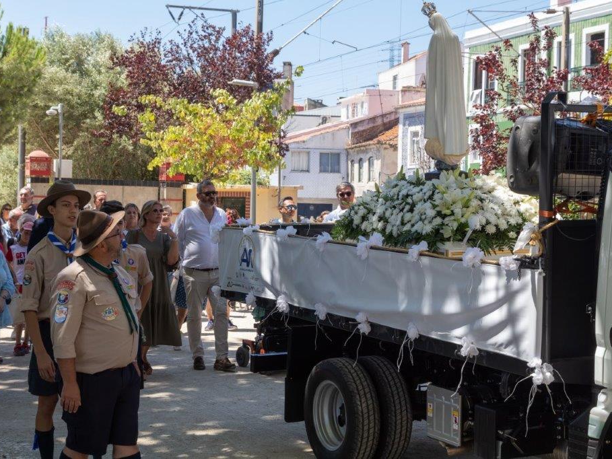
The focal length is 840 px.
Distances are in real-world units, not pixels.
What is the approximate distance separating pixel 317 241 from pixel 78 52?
4109 centimetres

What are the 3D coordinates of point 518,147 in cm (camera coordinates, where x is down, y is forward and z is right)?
(-47, 490, 123)

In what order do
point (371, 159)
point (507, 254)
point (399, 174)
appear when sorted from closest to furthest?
point (507, 254), point (399, 174), point (371, 159)

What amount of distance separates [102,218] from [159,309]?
4474mm

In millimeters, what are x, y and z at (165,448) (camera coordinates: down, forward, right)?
(1774, 6816, -1133)

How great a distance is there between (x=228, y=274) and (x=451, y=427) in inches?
131

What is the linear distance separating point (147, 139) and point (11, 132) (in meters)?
4.50

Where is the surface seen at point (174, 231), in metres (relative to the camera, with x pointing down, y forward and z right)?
(0.03, 10.43, -1.63)

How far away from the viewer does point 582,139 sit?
474 cm

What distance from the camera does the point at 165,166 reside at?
111ft

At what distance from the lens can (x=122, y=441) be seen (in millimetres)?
4879

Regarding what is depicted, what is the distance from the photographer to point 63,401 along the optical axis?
4.69m

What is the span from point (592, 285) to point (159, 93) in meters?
27.4

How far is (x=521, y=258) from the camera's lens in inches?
177

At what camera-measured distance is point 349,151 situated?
209 ft

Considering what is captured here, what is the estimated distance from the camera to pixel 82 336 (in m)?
4.77

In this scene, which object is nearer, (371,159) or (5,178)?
(5,178)

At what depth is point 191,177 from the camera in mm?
38895

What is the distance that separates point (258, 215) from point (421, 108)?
57.8 ft

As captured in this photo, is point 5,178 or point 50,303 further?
point 5,178

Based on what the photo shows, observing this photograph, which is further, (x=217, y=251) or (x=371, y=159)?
(x=371, y=159)

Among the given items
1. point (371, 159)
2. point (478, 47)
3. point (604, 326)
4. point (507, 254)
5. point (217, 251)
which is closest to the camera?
point (604, 326)

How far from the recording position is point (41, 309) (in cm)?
574
